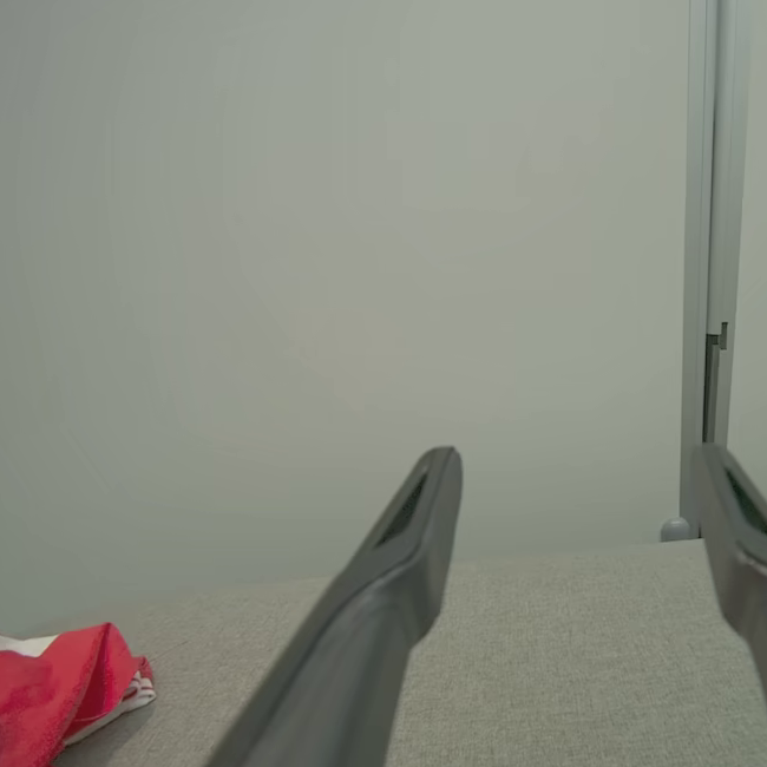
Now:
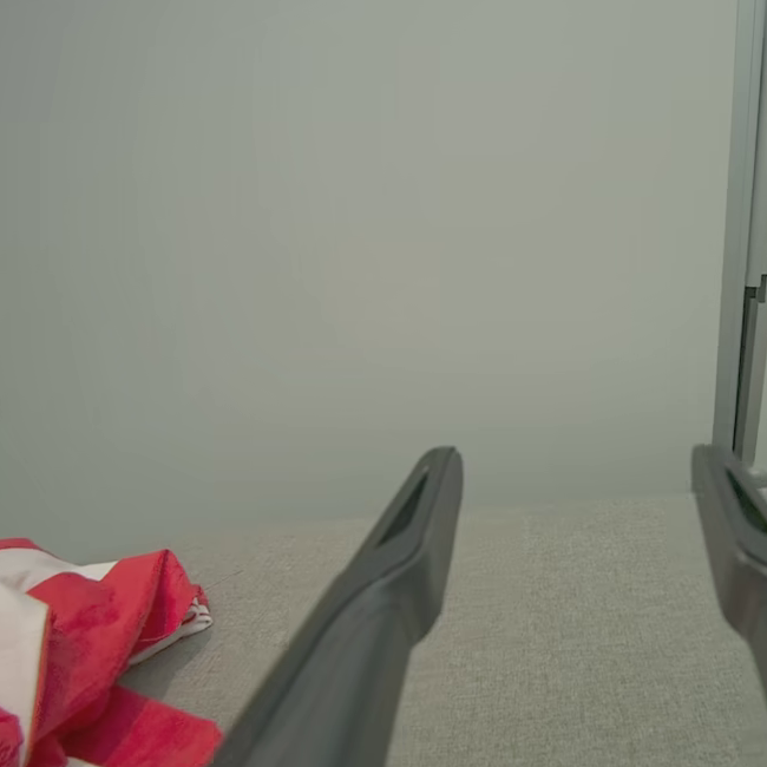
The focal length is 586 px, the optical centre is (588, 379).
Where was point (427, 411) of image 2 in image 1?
[392, 462]
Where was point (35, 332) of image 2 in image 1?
out of view
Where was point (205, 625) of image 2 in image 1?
[148, 700]
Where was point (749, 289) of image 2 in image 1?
[711, 337]
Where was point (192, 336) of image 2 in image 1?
[152, 391]
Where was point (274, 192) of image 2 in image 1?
[236, 248]
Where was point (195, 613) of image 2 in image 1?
[136, 687]
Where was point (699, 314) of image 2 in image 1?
[662, 360]
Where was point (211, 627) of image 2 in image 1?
[154, 701]
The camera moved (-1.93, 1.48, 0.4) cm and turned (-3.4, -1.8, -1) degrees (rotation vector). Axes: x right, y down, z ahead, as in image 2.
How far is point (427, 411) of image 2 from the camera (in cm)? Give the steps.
Same point in image 1: (392, 462)
Lens distortion: small
Corrected for the turn = (392, 462) rotated by (3.4, 1.8, 1) degrees = (412, 423)
Parallax in x = 412 - 427 = -15 px
Pixels from centre = 412 - 588 = -176 px
Depth = (focal length · move right - pixels from centre · move ahead) / parallax = (586 · (-1.93) - (-176) · 0.4) / (-15) = (-1130.98 - (-70.4)) / (-15) = -1060.58 / (-15) = 70.7 cm
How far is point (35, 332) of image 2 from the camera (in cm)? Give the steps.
Same point in image 1: out of view, so can't triangulate
Depth by eye ≈ 60.6 cm
